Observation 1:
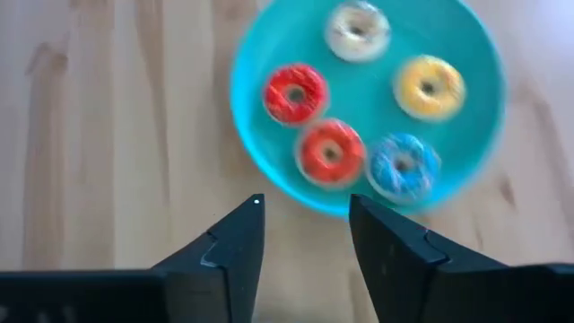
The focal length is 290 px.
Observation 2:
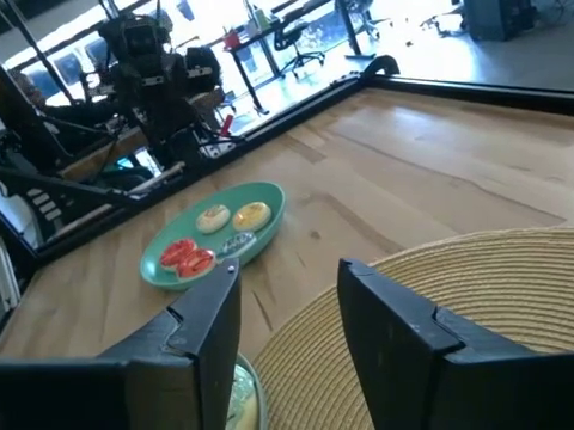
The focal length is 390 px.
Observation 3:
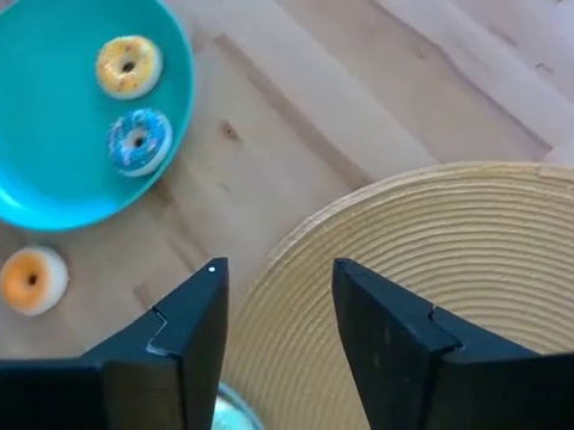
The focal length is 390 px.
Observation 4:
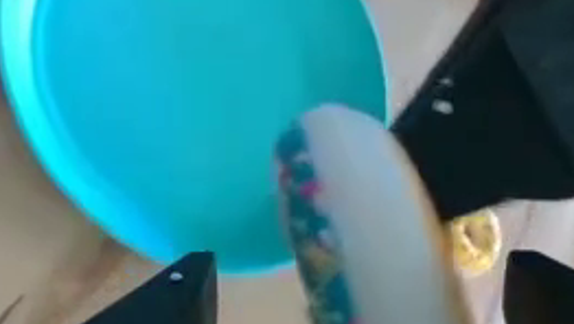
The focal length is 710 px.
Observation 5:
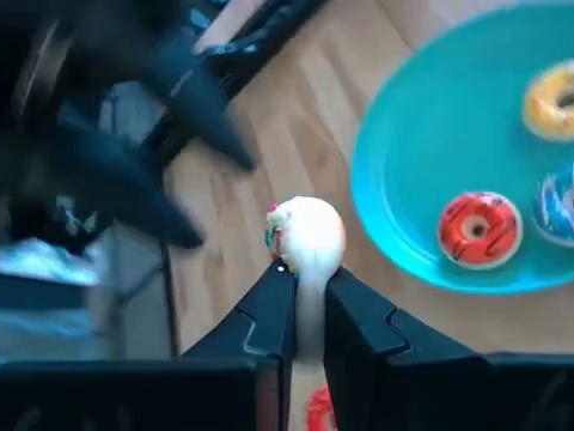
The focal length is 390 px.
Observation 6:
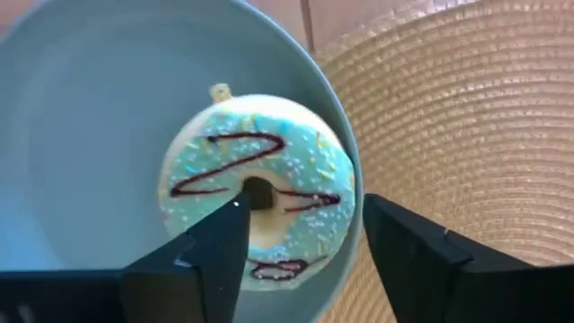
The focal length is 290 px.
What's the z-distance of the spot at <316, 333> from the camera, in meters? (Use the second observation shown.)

approximately 0.30 m

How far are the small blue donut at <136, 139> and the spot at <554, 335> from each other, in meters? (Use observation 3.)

approximately 0.29 m

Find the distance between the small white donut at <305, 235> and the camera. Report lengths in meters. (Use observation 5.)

approximately 0.10 m

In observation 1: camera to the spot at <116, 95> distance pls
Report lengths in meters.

approximately 0.25 m

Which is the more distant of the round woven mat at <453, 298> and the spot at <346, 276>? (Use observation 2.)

the round woven mat at <453, 298>

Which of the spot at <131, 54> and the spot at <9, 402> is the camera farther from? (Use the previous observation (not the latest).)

the spot at <131, 54>

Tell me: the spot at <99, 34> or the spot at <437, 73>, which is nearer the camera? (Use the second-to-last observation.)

the spot at <99, 34>

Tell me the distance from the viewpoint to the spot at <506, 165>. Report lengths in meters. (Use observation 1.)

approximately 0.22 m

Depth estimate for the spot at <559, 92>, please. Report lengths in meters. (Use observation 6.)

approximately 0.13 m

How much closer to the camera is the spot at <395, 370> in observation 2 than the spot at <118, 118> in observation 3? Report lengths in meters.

0.21 m

